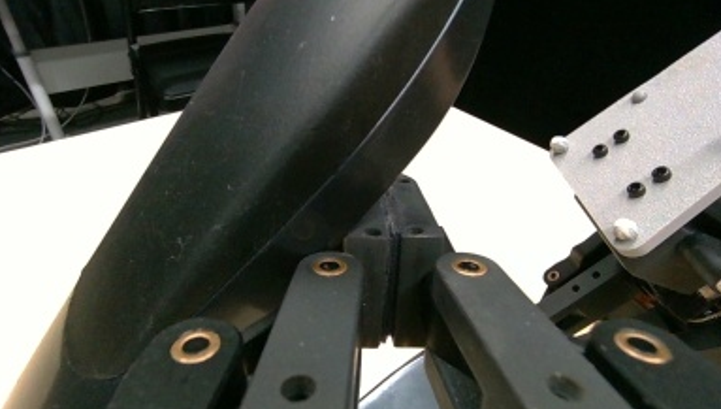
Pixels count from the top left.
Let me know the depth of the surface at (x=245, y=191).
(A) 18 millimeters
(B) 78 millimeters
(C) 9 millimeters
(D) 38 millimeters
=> B
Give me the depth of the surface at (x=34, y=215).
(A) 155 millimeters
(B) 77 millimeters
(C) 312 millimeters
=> C
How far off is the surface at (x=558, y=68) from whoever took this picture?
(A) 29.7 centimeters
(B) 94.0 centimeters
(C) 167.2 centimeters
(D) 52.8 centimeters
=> B
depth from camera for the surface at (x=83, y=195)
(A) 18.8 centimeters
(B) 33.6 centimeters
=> B
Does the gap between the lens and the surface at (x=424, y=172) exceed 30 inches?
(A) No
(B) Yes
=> A
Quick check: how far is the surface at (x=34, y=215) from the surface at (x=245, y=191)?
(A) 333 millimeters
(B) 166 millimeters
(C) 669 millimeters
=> A
